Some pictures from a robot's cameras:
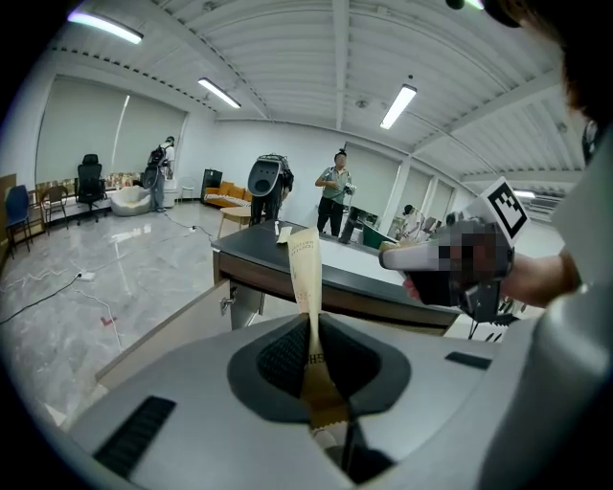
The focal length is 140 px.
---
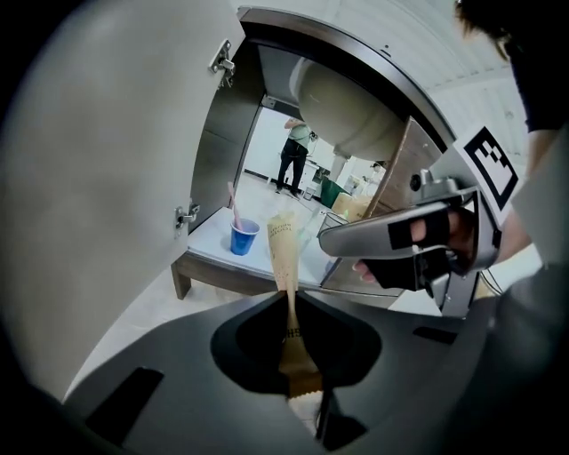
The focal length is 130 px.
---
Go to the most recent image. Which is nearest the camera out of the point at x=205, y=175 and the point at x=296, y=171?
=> The point at x=205, y=175, it seems.
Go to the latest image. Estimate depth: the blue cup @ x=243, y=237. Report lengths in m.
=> The camera is 0.29 metres from the blue cup @ x=243, y=237.
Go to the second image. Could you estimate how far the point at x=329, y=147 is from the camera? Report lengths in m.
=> The camera is 3.35 metres from the point at x=329, y=147.
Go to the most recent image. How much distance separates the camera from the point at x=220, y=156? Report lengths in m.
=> It's roughly 0.34 metres from the lens.
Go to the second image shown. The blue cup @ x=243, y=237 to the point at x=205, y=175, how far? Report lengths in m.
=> Roughly 0.18 metres in a straight line.
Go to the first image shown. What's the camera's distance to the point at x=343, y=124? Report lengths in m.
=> Somewhere near 2.88 metres.
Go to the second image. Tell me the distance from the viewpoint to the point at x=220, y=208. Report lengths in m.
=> It's roughly 0.50 metres from the lens.
